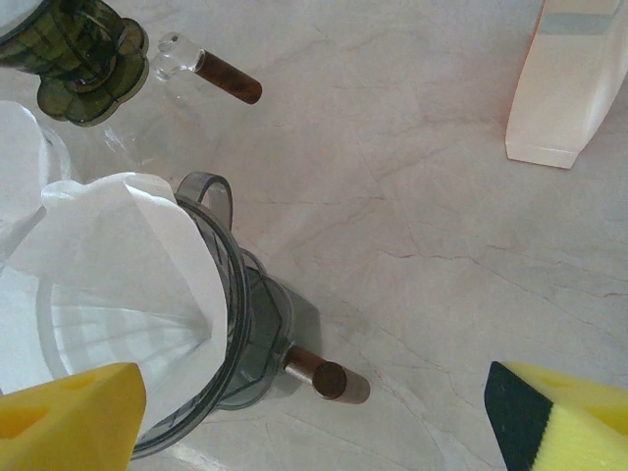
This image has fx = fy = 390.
**Question:** How far does the white wedge at pixel [569, 82] lie from the point of view of this shot, in millimeters? Roughly is fine.
**Answer:** 253mm

**Question:** From the green dripper at pixel [83, 59], how far is the grey dripper at pixel [258, 339], in millimeters? Roughly is fine.
**Answer:** 212mm

**Question:** Is the filter at pixel [109, 295] nearer to the point the photo was taken from than the grey dripper at pixel [258, 339]? Reply YES or NO.
**Answer:** YES

